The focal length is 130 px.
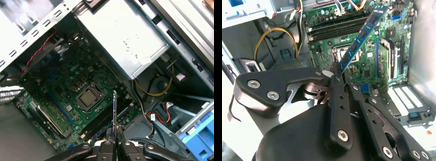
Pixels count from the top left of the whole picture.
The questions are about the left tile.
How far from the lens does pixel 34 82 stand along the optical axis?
32.6 centimetres

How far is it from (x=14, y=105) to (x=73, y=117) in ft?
0.53

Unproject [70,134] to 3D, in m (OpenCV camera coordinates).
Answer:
(-0.094, 0.136, 0.346)

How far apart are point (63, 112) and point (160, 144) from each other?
24.1 centimetres

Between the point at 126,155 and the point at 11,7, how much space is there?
17.95 inches

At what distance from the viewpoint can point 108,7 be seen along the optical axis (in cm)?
20.5

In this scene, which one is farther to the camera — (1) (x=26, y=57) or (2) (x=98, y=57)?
(2) (x=98, y=57)

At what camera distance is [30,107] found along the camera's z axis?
349 mm

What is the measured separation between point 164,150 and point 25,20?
1.398 ft

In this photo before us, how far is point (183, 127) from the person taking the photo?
0.20 m

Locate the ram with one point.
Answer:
(114, 114)

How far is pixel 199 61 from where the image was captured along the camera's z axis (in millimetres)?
193

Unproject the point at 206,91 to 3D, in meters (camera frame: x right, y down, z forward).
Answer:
(0.167, 0.016, 0.218)

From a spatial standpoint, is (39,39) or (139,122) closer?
(39,39)

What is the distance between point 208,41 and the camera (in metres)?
0.36

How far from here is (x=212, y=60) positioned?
357 mm

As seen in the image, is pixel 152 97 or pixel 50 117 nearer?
pixel 50 117

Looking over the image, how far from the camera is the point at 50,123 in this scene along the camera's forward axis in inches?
10.93
